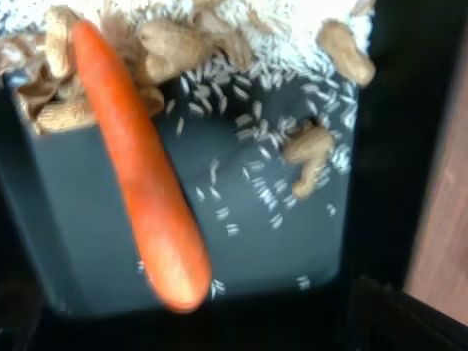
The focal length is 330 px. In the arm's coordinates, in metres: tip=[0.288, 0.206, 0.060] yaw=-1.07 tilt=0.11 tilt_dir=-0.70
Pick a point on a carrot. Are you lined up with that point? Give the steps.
Carrot: at (168, 239)
Where the gripper would land: (185, 218)
Error right in the image ≈ -0.007 m
Error up in the image ≈ -0.006 m
Image right, in the arm's axes = (cos(yaw), sin(yaw)) = (cos(-1.07), sin(-1.07)) = (0.480, -0.877)
Image up, in the arm's axes = (-sin(yaw), cos(yaw)) = (0.877, 0.480)
Move = error right * image right + error up * image up = -0.007 * (0.480, -0.877) + (-0.006) * (0.877, 0.480) = (-0.009, 0.003) m
Goal = tip + move = (0.288, 0.206) + (-0.009, 0.003) = (0.279, 0.209) m
Length of the move = sqrt((-0.009)^2 + 0.003^2) = 0.009 m
Lined up (within 0.02 m)? 0.009 < 0.02, so yes
